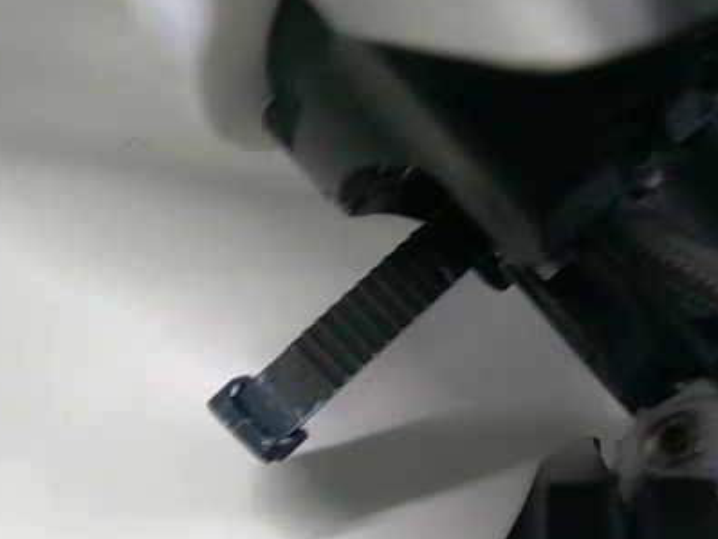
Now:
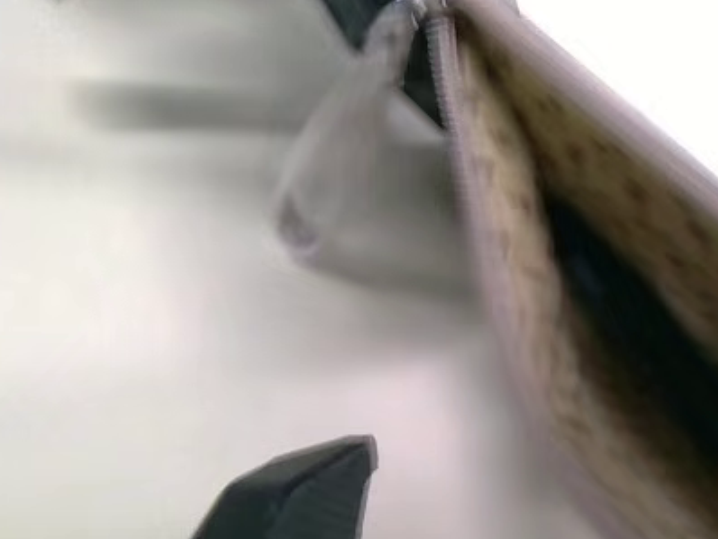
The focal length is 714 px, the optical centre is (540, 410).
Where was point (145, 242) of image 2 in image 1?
out of view
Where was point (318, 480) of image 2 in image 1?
on the gripper
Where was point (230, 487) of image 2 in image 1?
on the gripper
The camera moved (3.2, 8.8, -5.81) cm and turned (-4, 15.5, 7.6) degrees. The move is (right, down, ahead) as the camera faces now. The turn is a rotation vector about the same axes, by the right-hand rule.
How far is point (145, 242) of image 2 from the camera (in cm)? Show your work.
Same point in image 1: out of view, so can't triangulate
Depth ≈ 15.0 cm
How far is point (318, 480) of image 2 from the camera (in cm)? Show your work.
Same point in image 1: it moves with the camera, so can't triangulate
Depth ≈ 8.0 cm
